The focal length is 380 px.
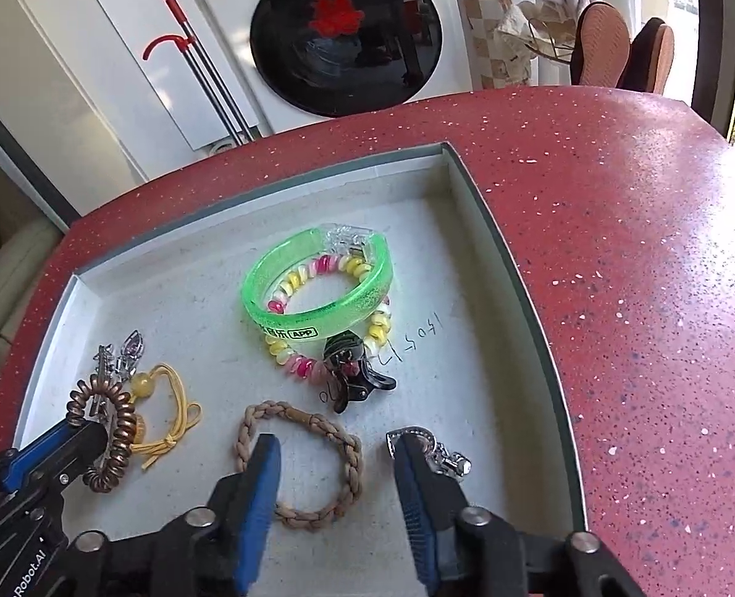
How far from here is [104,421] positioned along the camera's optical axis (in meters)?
0.156

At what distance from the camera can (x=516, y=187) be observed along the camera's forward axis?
0.720 feet

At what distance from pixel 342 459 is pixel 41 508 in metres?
0.130

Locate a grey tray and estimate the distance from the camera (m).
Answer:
(491, 340), 0.156 m

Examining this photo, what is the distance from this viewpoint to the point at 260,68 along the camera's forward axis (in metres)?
0.876

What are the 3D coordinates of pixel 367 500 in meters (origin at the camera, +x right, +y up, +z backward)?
(0.001, -0.075, -0.128)

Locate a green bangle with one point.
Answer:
[315,293]

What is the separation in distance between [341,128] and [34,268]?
985 mm

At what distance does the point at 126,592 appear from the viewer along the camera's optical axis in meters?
0.050

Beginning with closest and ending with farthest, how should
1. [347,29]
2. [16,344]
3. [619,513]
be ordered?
[619,513]
[16,344]
[347,29]

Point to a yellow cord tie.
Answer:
[180, 423]

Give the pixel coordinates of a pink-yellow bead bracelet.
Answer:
(296, 361)

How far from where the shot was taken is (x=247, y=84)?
91.4 cm

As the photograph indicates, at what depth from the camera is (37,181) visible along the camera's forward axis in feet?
2.303

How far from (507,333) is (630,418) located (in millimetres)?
67

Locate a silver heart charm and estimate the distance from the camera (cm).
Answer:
(445, 460), 12.6 cm

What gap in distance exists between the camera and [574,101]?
0.274 m

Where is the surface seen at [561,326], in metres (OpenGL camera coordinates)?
(0.089, -0.010, -0.157)

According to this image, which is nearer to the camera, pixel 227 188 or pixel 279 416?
pixel 279 416

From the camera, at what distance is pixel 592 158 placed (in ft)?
0.733

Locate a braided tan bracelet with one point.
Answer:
[309,460]

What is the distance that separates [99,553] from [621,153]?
0.342 metres

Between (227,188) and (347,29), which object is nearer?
(227,188)
